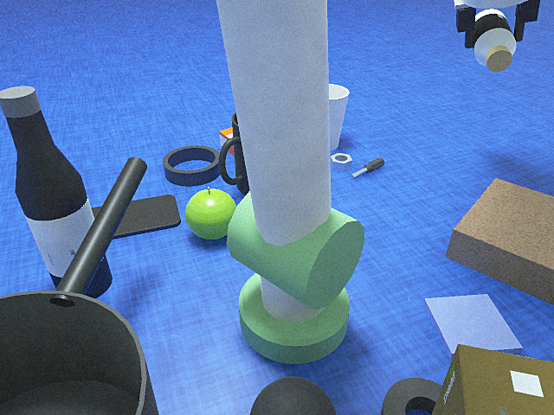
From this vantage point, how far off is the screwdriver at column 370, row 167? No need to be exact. around 70 centimeters
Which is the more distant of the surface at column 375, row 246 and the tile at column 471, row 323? the surface at column 375, row 246
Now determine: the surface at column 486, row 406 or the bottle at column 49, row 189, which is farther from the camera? the bottle at column 49, row 189
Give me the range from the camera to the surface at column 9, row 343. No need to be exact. around 36 centimeters
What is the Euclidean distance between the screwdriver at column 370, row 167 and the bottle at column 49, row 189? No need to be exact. around 47 centimeters
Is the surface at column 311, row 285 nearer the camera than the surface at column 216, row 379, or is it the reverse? the surface at column 311, row 285
